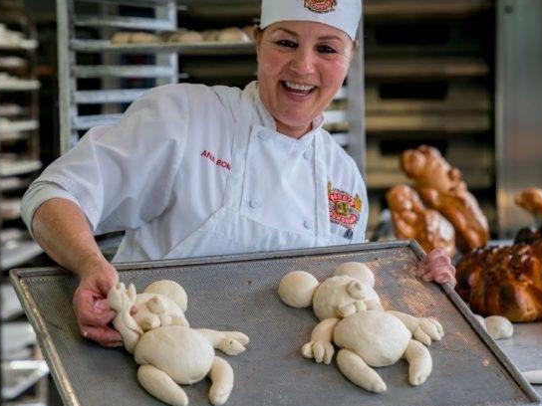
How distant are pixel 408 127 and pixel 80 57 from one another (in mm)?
1697

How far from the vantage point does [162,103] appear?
2.07 metres

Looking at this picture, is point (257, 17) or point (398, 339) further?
point (257, 17)

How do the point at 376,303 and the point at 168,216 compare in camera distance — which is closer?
the point at 376,303

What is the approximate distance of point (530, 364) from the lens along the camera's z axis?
1821mm

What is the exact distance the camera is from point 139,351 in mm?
1535

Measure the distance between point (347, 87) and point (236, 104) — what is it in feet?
3.09

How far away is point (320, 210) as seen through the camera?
2.16 m

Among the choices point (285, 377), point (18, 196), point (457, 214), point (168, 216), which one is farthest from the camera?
point (18, 196)

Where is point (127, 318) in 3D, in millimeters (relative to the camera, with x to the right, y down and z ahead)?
(-214, 173, 1555)

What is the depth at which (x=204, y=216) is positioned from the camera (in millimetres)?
2059

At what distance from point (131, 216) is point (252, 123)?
12.3 inches

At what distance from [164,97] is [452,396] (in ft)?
2.91

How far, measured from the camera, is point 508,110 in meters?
4.49

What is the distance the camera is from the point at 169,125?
80.3 inches

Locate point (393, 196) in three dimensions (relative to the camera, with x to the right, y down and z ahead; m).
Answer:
(0.32, -0.02, 2.70)

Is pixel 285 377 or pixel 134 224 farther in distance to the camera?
pixel 134 224

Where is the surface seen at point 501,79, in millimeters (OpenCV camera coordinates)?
(990, -532, 4457)

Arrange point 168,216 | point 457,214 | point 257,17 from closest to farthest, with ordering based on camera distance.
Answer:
point 168,216 → point 457,214 → point 257,17

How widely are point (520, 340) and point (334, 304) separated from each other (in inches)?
20.0

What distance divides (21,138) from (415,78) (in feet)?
6.67

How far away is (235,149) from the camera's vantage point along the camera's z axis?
2103 mm

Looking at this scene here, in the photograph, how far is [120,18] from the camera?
343 centimetres
